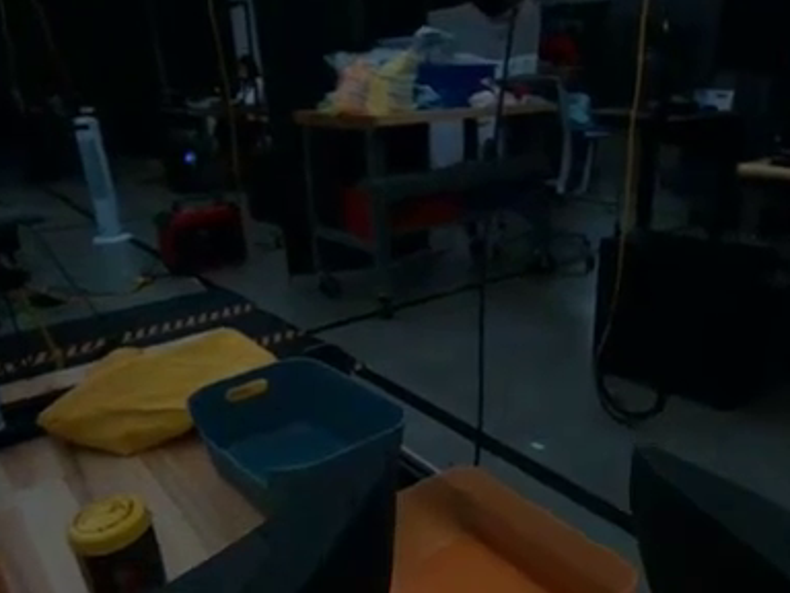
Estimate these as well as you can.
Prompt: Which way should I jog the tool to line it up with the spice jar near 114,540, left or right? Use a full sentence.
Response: Compared with the jaws, the spice jar near 114,540 is off to the left.

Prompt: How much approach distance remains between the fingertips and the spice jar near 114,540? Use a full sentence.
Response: The approach depth from the fingertips to the spice jar near 114,540 is about 25.6 centimetres.

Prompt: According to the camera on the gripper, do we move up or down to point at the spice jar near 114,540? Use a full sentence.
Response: Judging by the wrist camera, the tool tip reaches alignment with the spice jar near 114,540 by moving down.

